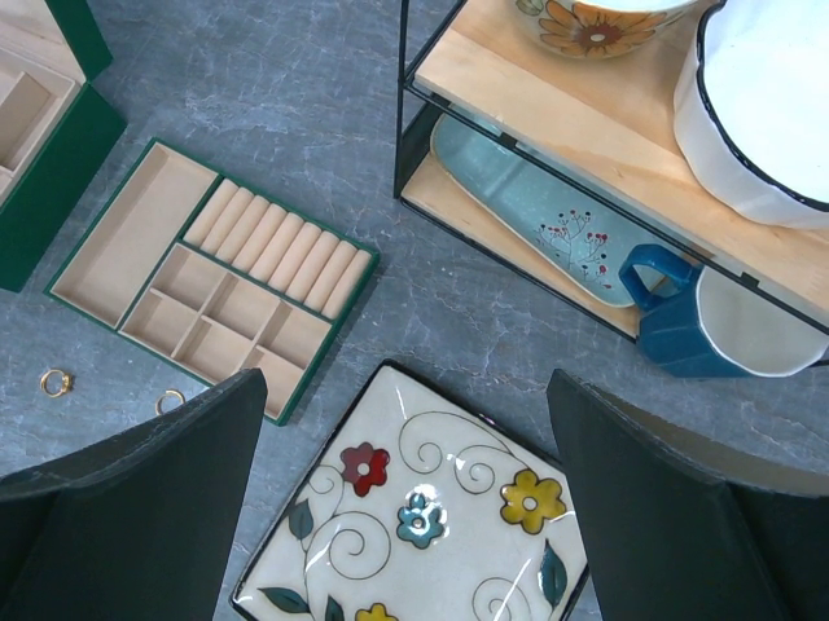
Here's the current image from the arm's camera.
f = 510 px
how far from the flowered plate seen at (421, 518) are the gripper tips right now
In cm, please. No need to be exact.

It measures 27 cm.

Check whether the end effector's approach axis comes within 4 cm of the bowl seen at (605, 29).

No

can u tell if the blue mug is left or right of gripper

Right, I think.

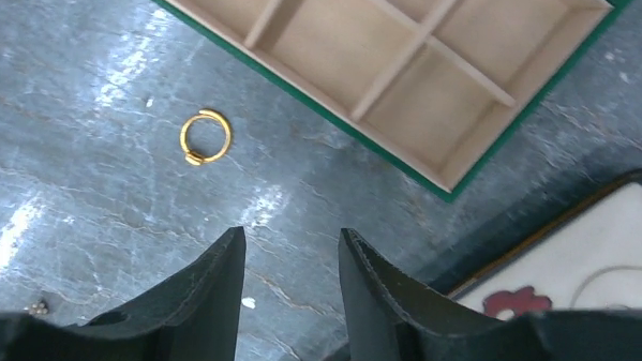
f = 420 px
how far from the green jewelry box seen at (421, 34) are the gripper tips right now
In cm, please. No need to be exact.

It measures 8 cm.

